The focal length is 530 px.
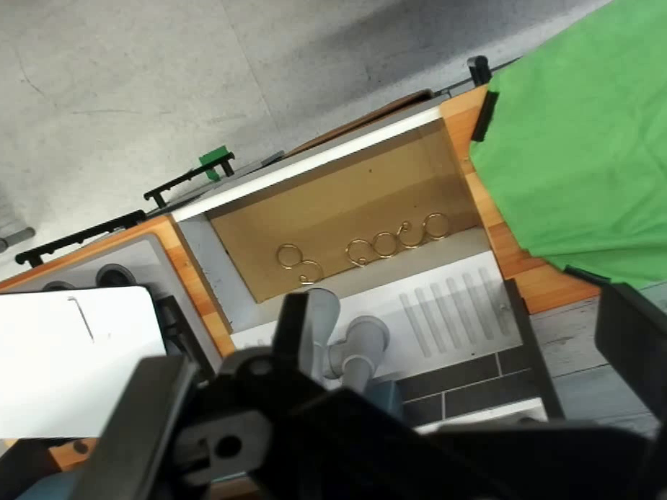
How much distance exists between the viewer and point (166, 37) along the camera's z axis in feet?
3.65

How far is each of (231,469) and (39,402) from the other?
2.286 feet

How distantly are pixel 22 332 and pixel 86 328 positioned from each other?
8.9 centimetres

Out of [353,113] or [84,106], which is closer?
[353,113]

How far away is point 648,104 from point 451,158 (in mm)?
213

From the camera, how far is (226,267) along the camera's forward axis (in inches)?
27.24

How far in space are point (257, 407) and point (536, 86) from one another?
0.48m

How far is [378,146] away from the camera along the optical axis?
0.63 metres

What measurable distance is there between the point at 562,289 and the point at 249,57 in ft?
2.64

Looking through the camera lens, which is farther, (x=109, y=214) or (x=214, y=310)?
(x=109, y=214)

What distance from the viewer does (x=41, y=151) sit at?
1.26 metres

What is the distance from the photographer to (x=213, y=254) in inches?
26.29

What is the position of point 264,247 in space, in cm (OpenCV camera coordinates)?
(-9.0, -0.3, 71.1)

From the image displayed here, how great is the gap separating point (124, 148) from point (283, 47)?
0.43 m

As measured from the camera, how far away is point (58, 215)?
130.0 centimetres

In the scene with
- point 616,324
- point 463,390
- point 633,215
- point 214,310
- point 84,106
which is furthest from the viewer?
point 84,106

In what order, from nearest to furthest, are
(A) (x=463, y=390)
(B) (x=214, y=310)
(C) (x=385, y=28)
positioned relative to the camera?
(A) (x=463, y=390) < (B) (x=214, y=310) < (C) (x=385, y=28)

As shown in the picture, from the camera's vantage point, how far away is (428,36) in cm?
100.0

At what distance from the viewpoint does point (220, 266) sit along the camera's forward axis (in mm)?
678

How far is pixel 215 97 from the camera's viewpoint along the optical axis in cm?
112.6

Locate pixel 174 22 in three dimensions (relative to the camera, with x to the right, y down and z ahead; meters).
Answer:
(-0.321, -0.462, 1.100)

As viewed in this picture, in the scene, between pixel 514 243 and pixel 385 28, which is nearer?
pixel 514 243

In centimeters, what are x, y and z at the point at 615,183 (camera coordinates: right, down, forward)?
(27.8, -6.6, 50.3)
